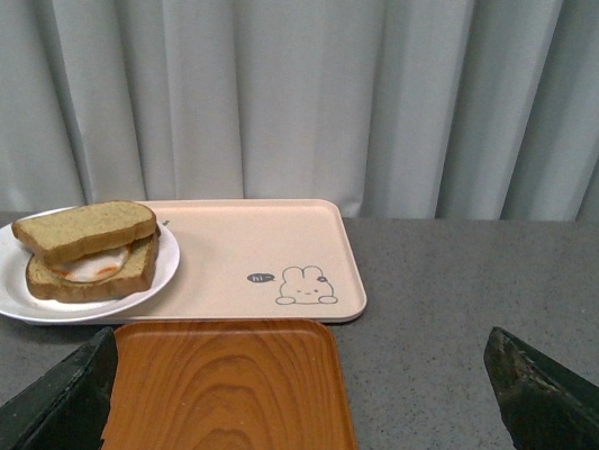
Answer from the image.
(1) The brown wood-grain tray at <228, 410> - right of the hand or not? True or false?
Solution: false
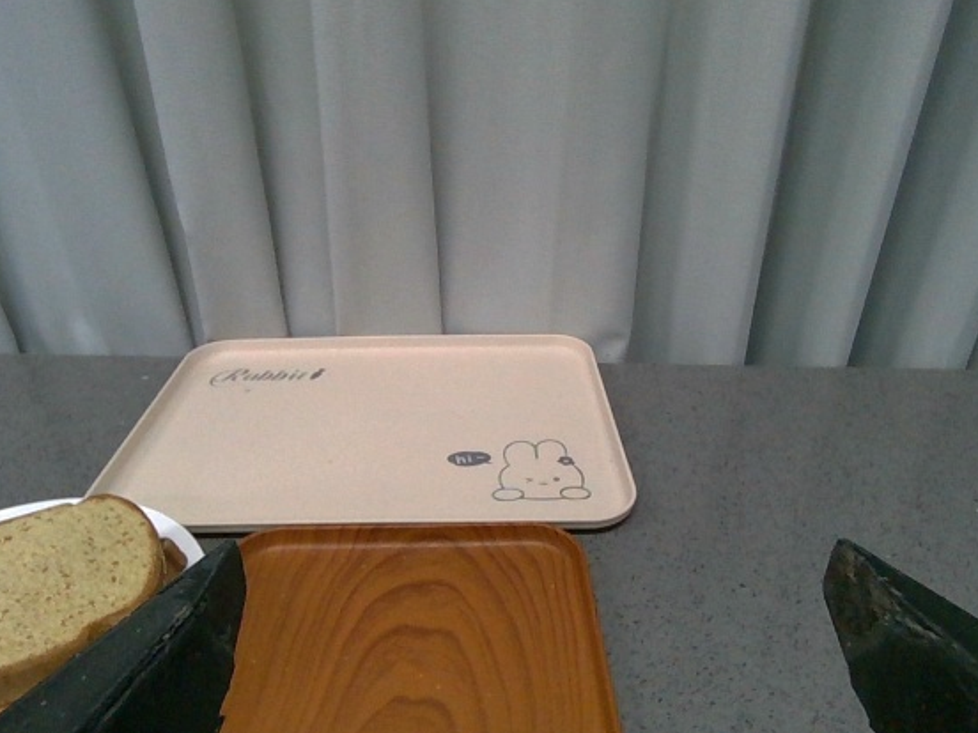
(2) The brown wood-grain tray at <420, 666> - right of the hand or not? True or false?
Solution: false
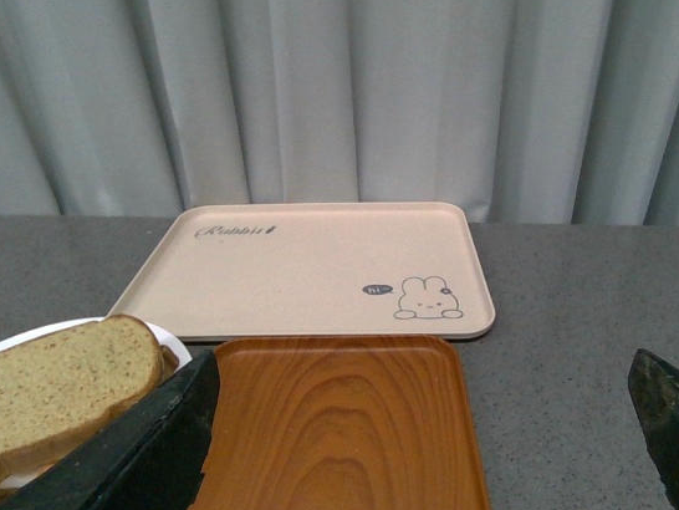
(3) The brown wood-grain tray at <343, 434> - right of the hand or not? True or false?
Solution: false
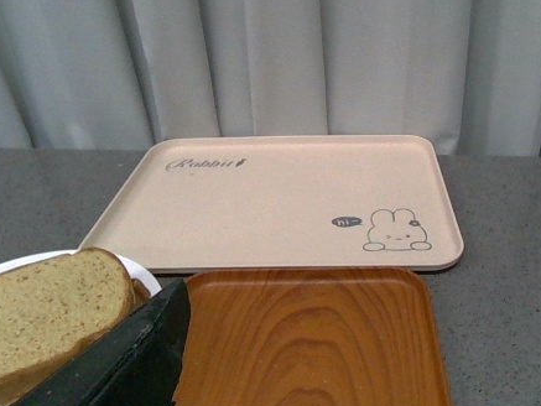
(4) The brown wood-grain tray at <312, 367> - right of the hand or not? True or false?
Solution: false
